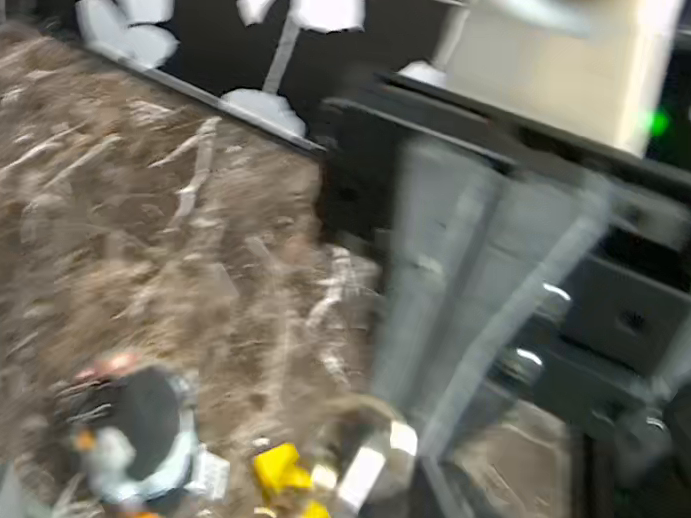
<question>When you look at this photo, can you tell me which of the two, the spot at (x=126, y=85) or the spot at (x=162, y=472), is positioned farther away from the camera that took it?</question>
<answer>spot at (x=126, y=85)</answer>
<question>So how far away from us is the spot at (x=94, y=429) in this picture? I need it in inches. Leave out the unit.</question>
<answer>16.3</answer>
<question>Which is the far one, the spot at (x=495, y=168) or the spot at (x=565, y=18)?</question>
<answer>spot at (x=495, y=168)</answer>
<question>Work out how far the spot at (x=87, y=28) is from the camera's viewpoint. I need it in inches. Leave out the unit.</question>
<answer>33.4</answer>
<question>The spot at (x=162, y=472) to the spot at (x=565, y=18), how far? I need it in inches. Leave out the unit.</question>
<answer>14.4</answer>
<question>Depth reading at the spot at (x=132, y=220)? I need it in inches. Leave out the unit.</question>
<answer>24.7</answer>
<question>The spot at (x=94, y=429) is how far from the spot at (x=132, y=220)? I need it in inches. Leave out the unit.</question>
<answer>10.0</answer>
